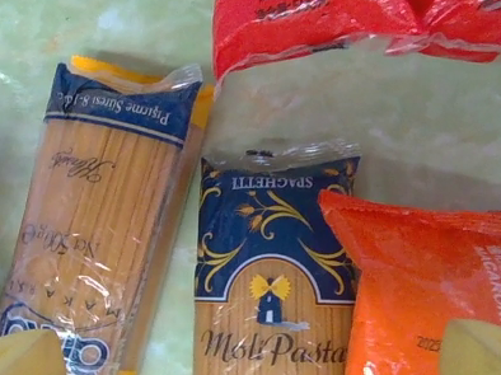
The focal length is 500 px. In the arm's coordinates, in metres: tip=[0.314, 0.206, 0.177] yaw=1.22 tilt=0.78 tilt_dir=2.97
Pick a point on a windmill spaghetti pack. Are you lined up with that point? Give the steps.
Windmill spaghetti pack: pixel (271, 319)
Going straight down, the gripper lands at: (307, 333)
Gap right in the image ≈ -0.016 m
Gap up in the image ≈ 0.006 m
Image right, in the arm's axes = (cos(yaw), sin(yaw)) = (cos(1.22), sin(1.22)) = (0.344, 0.939)
Image up, in the arm's axes = (-sin(yaw), cos(yaw)) = (-0.939, 0.344)
Move = gap right × image right + gap up × image up = -0.016 × (0.344, 0.939) + 0.006 × (-0.939, 0.344) = (-0.011, -0.013) m
Goal = tip + move = (0.314, 0.206) + (-0.011, -0.013) = (0.303, 0.193) m
Distance to move = √((-0.011)² + (-0.013)²) = 0.017 m
Lined up (within 0.02 m)? 0.017 < 0.02, so yes
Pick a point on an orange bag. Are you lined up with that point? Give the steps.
Orange bag: pixel (468, 281)
Going straight down, the gripper lands at: (307, 333)
Gap right in the image ≈ 0.064 m
Gap up in the image ≈ 0.018 m
Image right, in the arm's axes = (cos(yaw), sin(yaw)) = (cos(1.22), sin(1.22)) = (0.344, 0.939)
Image up, in the arm's axes = (-sin(yaw), cos(yaw)) = (-0.939, 0.344)
Move = gap right × image right + gap up × image up = 0.064 × (0.344, 0.939) + 0.018 × (-0.939, 0.344) = (0.005, 0.066) m
Goal = tip + move = (0.314, 0.206) + (0.005, 0.066) = (0.319, 0.272) m
Distance to move = √(0.005² + 0.066²) = 0.066 m
Lined up (within 0.02 m)? 0.066 ≥ 0.02, so no
